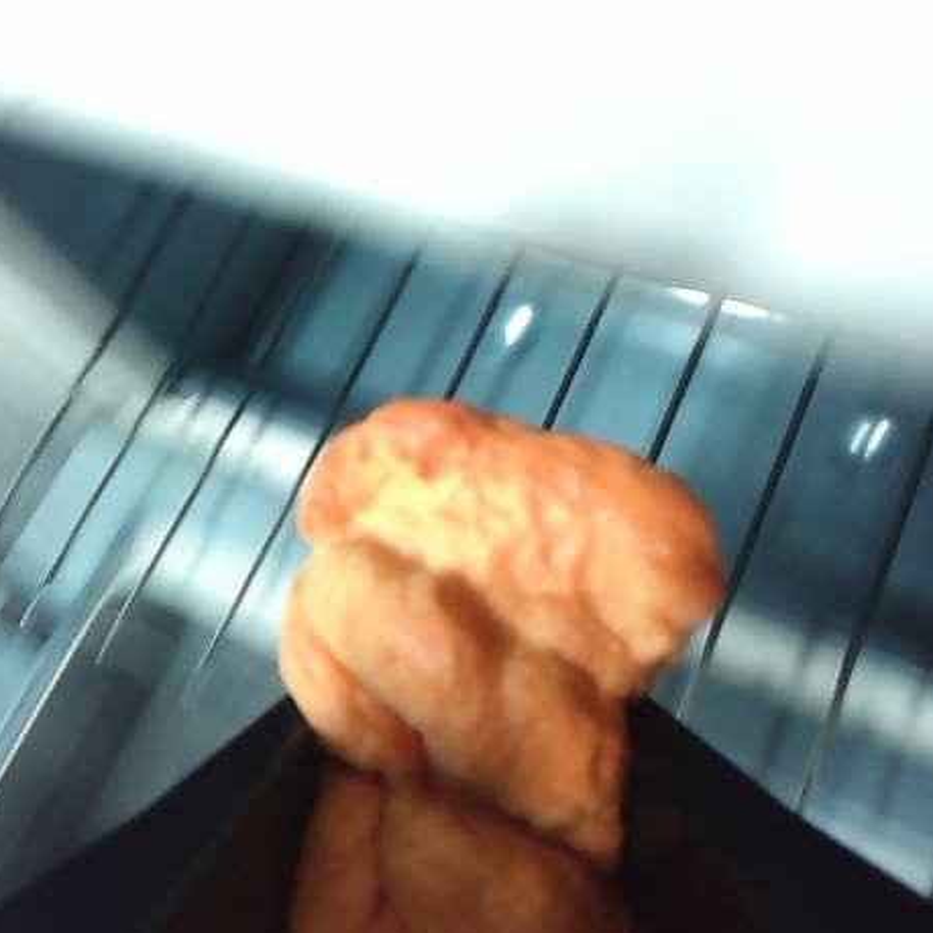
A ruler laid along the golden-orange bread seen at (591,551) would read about 5 cm.
